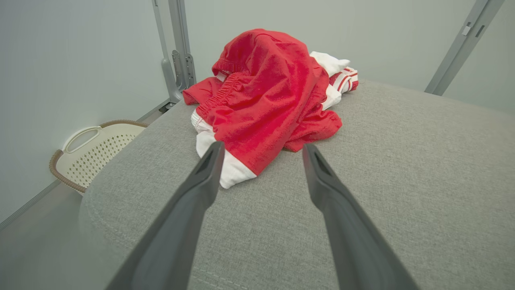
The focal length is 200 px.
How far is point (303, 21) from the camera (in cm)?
58.7
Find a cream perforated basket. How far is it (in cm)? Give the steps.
Pixel: (101, 148)
Opposite edges: (61, 181), (119, 120)
Apparent size = sqrt((119 - 61)^2 + (181 - 120)^2) = 84 px
Real size: about 20.9 cm
Distance from the camera = focal length * real size / apparent size = 200 * 20.9 / 84 = 49.8 cm
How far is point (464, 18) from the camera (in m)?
0.499
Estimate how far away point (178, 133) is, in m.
0.255
